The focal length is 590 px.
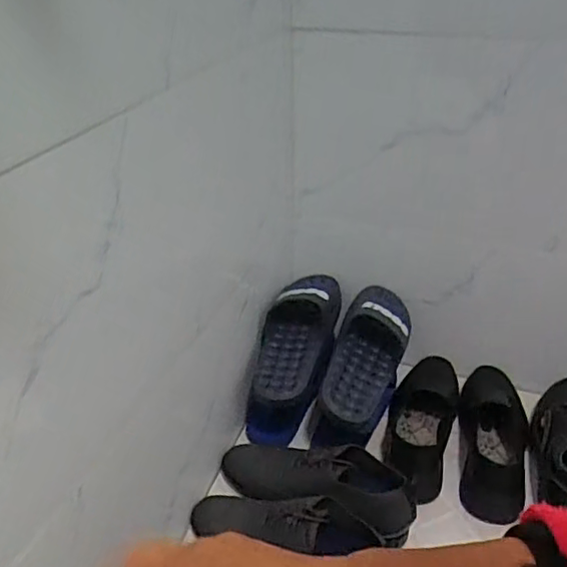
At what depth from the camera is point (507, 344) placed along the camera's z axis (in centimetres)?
104.9

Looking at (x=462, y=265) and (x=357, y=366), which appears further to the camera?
(x=462, y=265)

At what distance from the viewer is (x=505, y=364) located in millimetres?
1061

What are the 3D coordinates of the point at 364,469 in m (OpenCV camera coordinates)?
(0.111, 0.256, 0.805)

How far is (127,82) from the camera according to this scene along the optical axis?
92.4cm

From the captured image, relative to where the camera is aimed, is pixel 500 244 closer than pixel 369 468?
No

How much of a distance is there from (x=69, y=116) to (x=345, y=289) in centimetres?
76.2

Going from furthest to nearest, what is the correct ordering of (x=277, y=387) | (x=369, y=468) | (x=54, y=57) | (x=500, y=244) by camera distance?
(x=500, y=244)
(x=277, y=387)
(x=369, y=468)
(x=54, y=57)

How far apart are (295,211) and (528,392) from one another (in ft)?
1.772

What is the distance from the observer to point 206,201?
103.8 cm

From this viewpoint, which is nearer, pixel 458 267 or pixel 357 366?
pixel 357 366

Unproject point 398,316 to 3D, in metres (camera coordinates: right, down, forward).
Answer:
(0.188, 0.053, 0.961)

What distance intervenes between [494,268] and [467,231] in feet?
0.292

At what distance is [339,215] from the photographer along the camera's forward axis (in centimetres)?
103.1

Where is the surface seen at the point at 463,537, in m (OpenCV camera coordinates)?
(0.261, 0.369, 0.848)

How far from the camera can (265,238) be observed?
109.1 centimetres

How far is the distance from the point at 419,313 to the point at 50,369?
0.636 metres

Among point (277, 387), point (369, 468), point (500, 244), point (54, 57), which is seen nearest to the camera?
point (54, 57)

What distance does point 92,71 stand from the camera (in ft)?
1.524

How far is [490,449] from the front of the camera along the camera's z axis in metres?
0.929

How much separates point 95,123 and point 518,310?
0.797 metres

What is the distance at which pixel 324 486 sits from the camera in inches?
31.10

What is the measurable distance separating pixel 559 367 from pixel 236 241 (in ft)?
2.050
